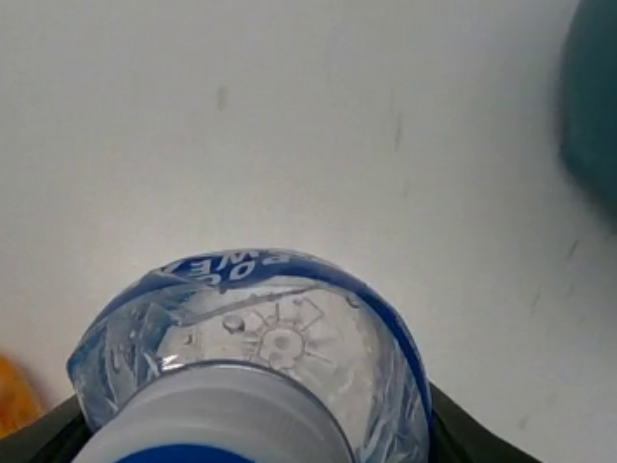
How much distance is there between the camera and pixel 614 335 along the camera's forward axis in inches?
16.28

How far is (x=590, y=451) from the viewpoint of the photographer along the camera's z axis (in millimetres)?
392

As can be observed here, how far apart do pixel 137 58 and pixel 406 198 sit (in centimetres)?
20.0

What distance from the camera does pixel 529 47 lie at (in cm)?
47.1

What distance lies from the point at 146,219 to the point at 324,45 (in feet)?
0.544

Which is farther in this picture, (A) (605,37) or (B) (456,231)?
(B) (456,231)

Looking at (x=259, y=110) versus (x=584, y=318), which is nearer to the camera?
(x=584, y=318)

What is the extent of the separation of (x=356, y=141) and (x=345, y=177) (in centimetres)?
2.6

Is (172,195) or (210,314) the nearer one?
(210,314)

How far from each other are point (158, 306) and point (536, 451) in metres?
0.347

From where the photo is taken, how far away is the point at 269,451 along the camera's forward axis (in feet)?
0.231

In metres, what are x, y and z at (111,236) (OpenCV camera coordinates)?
(-0.123, 0.004, 0.425)

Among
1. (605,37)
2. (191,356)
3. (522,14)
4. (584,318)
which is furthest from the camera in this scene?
(522,14)

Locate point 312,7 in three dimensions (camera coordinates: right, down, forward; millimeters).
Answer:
(3, -149, 477)

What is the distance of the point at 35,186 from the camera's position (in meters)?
0.434

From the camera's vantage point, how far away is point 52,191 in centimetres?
43.3

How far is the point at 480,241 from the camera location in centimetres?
43.0

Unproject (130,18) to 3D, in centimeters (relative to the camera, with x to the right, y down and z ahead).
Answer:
(-11.9, -14.2, 47.1)

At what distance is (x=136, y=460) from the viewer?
0.070 meters

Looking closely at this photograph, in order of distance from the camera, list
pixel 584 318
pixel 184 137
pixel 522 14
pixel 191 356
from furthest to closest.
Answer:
pixel 522 14, pixel 184 137, pixel 584 318, pixel 191 356

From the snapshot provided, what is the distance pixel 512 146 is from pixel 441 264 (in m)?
0.093

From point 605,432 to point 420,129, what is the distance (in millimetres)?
220

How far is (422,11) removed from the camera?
478 millimetres
